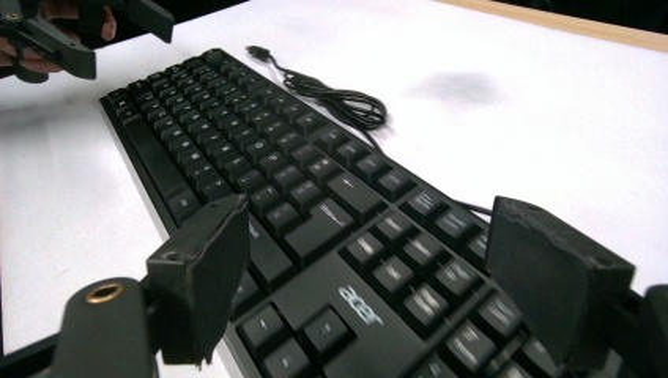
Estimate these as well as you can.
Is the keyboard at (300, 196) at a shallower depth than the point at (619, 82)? Yes
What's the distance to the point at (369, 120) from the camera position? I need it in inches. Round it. Approx. 10 in
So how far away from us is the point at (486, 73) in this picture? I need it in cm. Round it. Approx. 30 cm
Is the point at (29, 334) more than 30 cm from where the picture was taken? No
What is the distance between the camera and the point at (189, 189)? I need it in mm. Approx. 213 mm
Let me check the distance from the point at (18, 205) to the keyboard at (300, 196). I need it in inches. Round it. Approx. 9 in
